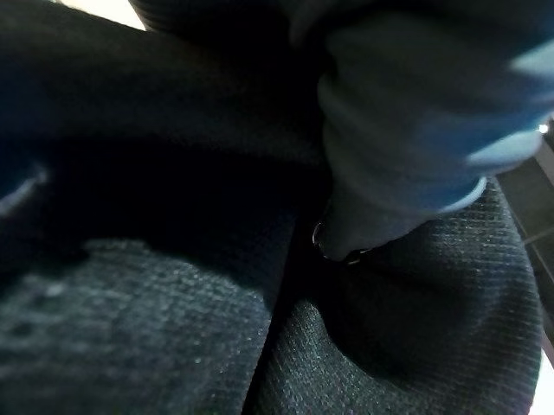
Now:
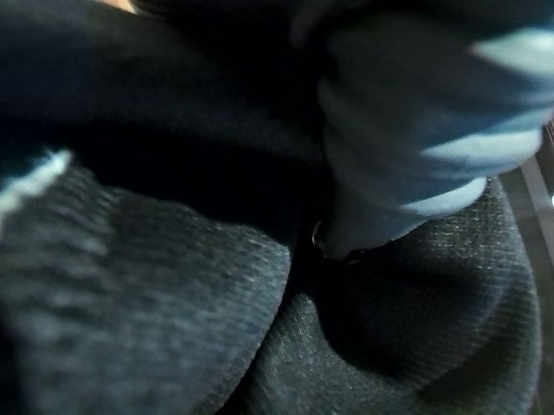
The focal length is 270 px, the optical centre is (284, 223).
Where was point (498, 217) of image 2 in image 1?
on the gripper
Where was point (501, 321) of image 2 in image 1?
on the gripper
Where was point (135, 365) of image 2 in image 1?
out of view
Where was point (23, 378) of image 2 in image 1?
on the gripper
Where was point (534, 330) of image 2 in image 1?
on the gripper
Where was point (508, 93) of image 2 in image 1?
on the gripper
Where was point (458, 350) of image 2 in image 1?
on the gripper
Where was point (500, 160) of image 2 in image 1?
on the gripper
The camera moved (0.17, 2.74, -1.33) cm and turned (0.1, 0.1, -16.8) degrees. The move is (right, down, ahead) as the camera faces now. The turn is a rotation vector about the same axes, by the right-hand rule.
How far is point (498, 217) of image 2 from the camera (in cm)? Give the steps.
In image 1: it moves with the camera, so can't triangulate
Depth by eye ≈ 7.4 cm
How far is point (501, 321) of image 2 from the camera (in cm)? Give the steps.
In image 1: it moves with the camera, so can't triangulate
Depth by eye ≈ 6.6 cm
